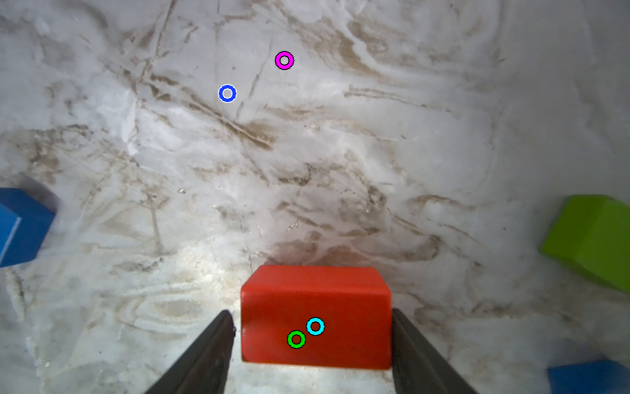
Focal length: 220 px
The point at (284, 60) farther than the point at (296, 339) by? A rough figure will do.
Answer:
31 mm.
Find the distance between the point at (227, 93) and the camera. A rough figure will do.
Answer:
120 mm.
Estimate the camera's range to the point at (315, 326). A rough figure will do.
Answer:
86 mm.
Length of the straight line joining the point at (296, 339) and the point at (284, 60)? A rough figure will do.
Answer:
124 mm.
